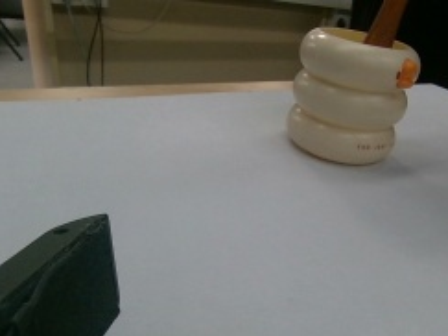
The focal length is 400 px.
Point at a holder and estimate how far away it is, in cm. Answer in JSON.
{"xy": [354, 96], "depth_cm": 32.3}
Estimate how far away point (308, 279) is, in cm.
22.4
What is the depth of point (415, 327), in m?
0.207
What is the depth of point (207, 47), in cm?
160.0
